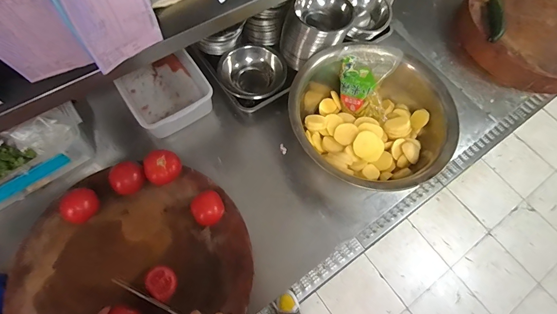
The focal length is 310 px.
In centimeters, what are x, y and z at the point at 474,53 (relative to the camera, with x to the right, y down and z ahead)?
(64.5, -34.0, 101.7)

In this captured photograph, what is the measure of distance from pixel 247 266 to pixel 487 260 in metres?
1.428

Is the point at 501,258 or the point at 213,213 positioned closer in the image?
the point at 213,213

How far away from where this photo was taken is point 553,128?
186.4 centimetres

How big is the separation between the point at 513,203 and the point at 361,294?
972mm

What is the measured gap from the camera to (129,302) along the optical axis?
25.17 inches

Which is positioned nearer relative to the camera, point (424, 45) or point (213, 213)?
point (213, 213)

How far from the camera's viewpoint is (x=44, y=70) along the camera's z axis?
539 millimetres

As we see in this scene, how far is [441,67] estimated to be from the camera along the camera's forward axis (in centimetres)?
102.3

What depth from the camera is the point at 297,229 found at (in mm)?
814

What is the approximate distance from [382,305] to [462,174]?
839 mm

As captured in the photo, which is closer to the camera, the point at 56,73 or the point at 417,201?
the point at 56,73

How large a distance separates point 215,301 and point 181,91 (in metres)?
0.587

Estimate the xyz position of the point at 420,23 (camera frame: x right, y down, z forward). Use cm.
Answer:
(50.4, -47.2, 109.5)

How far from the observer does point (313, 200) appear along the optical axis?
0.838m

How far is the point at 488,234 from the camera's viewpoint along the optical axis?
1.568 meters

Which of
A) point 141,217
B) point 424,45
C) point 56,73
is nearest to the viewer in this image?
point 56,73

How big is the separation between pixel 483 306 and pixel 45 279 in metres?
1.688

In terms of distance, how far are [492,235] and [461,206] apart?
7.53 inches

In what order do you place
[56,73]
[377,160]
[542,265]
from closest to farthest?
[56,73] < [377,160] < [542,265]

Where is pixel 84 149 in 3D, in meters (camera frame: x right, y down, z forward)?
(-0.521, -0.020, 0.830)

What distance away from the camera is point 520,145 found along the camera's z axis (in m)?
1.822

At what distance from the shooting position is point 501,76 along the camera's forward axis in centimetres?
99.2
